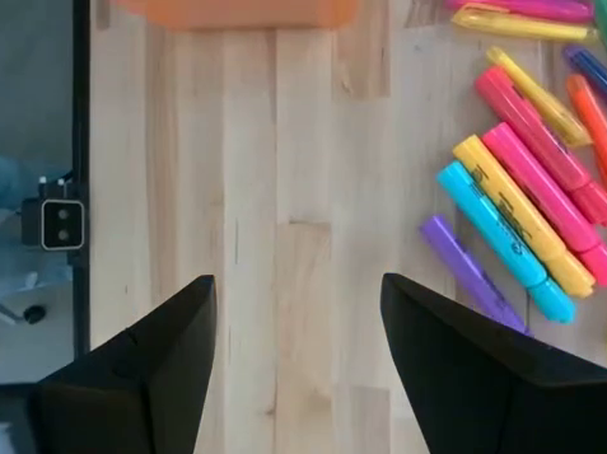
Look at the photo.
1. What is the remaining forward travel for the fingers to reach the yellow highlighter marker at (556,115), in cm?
~17.0 centimeters
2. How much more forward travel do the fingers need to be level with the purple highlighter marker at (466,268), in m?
~0.148 meters
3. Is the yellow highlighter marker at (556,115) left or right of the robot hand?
right
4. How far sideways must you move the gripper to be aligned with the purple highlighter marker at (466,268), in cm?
12.1 centimeters to the right
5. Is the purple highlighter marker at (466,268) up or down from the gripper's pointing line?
down
